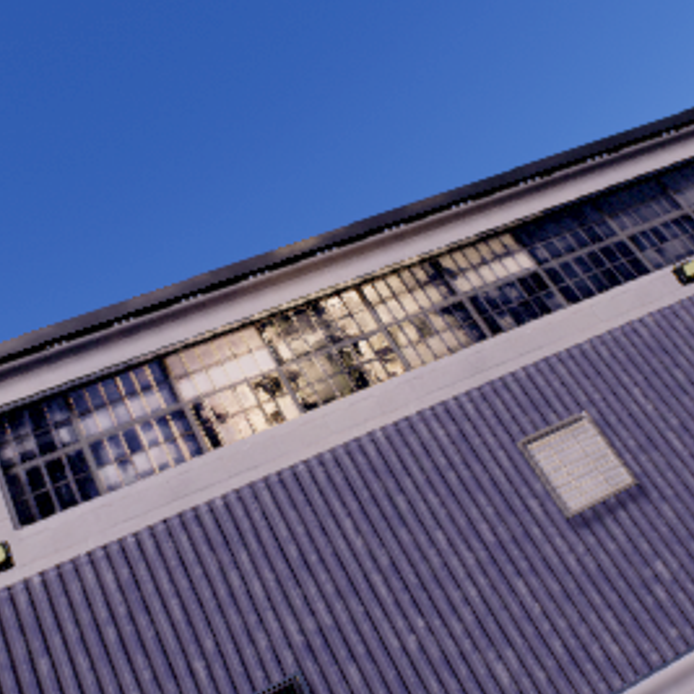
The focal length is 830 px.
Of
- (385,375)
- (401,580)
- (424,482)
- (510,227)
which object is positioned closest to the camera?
(401,580)

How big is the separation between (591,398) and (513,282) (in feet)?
6.33

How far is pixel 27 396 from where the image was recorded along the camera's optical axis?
9240 millimetres

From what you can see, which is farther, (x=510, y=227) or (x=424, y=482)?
(x=510, y=227)

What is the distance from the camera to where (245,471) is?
29.9 feet

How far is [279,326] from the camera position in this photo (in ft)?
34.0

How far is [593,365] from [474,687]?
4214 millimetres

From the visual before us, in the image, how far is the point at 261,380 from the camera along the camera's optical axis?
9.92 metres

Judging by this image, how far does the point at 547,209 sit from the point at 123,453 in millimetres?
6709

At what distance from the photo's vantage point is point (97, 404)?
9453 millimetres

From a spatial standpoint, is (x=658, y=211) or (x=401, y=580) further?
(x=658, y=211)

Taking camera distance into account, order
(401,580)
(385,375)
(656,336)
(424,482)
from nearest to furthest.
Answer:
1. (401,580)
2. (424,482)
3. (385,375)
4. (656,336)

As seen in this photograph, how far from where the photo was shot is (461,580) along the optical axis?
29.0ft

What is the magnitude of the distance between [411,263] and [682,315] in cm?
353

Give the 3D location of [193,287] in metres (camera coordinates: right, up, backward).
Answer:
(-1.92, 0.74, -10.17)

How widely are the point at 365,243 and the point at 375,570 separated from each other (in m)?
4.38

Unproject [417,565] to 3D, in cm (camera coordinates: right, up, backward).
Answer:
(71, -229, -885)

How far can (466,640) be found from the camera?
27.9 ft

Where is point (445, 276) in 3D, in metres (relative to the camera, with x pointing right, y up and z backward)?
(1.27, 0.93, -11.14)

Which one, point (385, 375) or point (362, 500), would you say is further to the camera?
point (385, 375)

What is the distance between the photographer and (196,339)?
9998 mm

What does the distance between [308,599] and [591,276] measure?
19.3ft

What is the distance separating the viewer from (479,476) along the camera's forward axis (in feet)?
31.2
